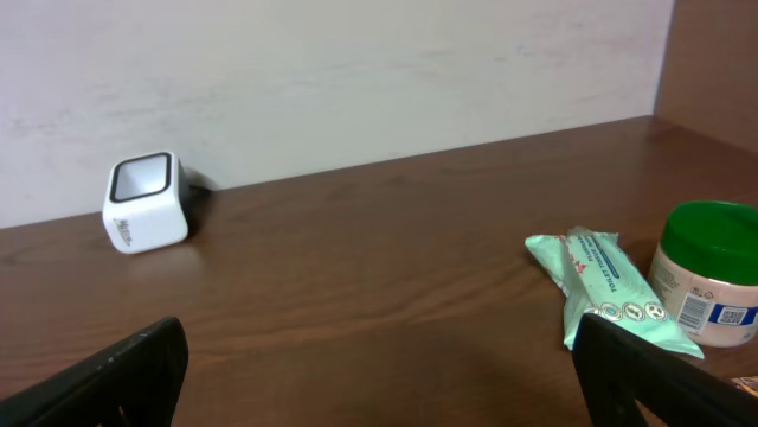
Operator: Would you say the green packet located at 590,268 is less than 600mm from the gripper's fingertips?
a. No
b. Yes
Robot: b
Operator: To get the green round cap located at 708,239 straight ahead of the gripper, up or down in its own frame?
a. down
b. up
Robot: a
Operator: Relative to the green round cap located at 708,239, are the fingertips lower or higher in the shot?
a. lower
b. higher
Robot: a
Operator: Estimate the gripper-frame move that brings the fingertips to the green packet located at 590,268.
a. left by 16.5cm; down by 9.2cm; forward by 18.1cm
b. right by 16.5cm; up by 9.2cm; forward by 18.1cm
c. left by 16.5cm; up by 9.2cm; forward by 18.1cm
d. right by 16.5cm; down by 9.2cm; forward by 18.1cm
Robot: d
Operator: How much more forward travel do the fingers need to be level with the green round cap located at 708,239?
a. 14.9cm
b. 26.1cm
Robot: a
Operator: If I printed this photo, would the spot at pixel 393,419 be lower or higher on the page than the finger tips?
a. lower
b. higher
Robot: a
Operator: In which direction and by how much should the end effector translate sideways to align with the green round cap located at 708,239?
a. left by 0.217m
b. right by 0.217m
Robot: b
